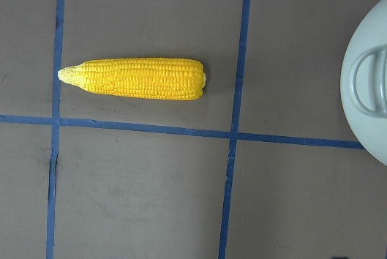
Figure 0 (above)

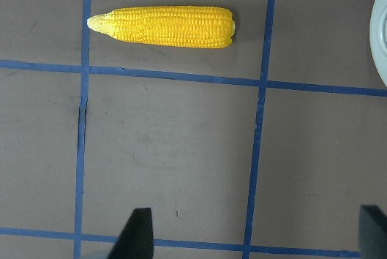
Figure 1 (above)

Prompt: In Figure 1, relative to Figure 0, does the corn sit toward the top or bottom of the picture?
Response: top

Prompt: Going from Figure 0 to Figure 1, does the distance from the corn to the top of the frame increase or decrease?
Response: decrease

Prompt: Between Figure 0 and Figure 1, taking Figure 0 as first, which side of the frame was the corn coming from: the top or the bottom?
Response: the bottom

